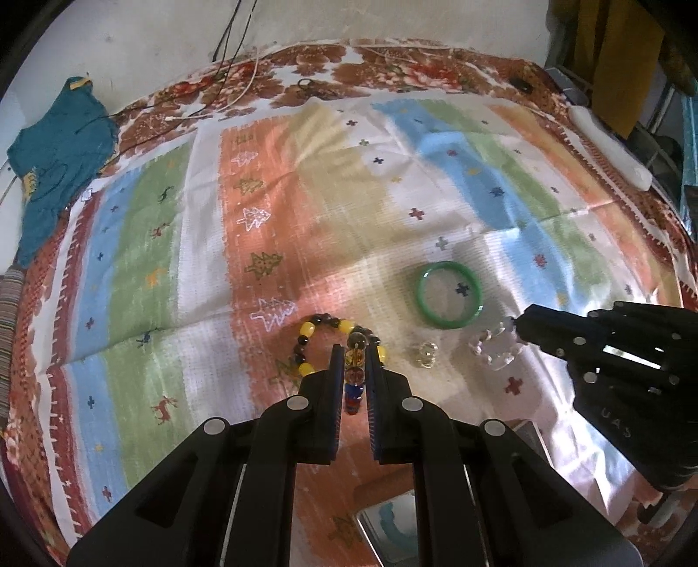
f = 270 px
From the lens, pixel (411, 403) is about 7.5 centimeters away.
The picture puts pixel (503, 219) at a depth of 31.2 centimeters.
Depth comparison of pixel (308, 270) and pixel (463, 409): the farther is pixel (308, 270).
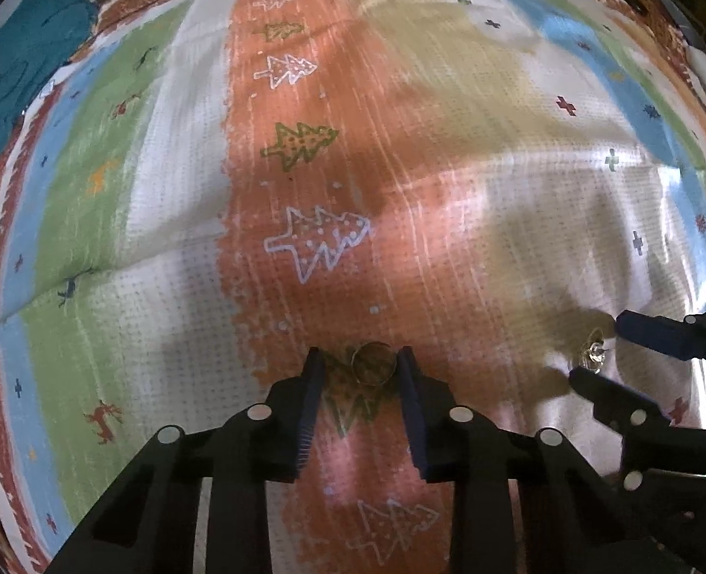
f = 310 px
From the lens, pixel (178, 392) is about 11.2 centimeters away.
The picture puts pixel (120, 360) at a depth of 11.4 centimeters.
